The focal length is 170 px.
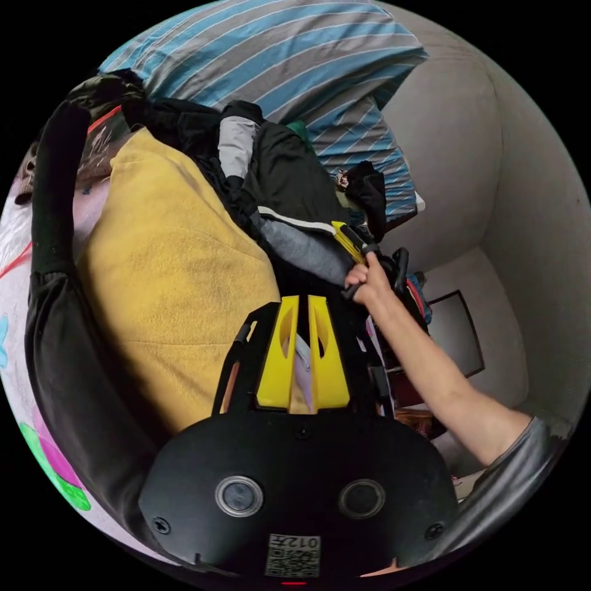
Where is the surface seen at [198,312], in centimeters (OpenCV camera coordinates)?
(-12.7, 1.6, 20.3)

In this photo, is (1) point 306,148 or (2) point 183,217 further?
(1) point 306,148

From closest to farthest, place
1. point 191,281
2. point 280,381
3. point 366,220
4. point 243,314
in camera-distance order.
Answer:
point 280,381, point 191,281, point 243,314, point 366,220

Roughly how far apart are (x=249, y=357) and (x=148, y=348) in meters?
0.17

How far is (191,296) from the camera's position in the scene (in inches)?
7.82

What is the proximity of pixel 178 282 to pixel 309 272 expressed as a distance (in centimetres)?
35.5

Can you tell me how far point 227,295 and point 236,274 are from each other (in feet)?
0.13

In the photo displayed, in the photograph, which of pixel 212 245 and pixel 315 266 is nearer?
pixel 212 245

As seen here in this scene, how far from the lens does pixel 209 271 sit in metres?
0.22

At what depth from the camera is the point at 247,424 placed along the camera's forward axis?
48 mm

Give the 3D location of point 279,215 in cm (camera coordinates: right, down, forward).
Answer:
(-4.3, -20.9, 40.0)

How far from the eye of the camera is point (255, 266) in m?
0.29

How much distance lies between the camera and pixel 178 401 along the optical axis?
0.519 ft

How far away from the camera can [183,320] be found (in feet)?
0.61

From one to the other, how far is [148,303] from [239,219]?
0.771 feet

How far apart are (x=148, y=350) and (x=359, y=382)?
0.22 meters

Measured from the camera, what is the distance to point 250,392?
6.4 centimetres

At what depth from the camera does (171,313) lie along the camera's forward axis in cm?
17.9

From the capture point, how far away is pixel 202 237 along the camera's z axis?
0.716 ft

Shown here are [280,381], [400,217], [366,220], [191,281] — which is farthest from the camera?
[400,217]

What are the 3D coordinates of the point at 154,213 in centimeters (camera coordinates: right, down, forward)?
(-19.4, -11.7, 17.1)

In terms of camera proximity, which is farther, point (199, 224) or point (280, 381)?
point (199, 224)

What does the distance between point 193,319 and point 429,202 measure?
3.12 meters
